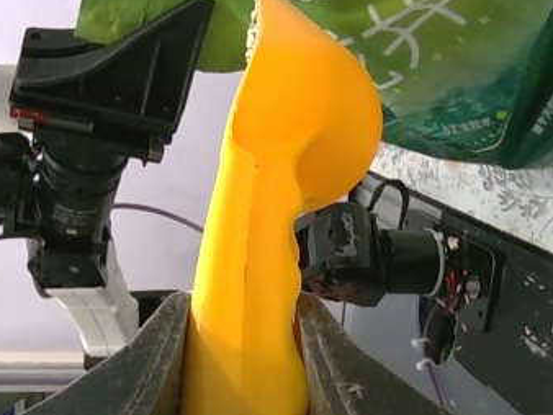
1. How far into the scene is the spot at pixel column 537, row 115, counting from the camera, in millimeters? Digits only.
309
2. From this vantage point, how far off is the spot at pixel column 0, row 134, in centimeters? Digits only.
42.5
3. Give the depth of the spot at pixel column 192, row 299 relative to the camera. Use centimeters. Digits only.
13.6
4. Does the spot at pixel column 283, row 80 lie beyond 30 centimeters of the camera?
No.
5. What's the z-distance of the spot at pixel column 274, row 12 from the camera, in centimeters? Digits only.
21.4
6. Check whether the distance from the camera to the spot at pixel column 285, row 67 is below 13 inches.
Yes.
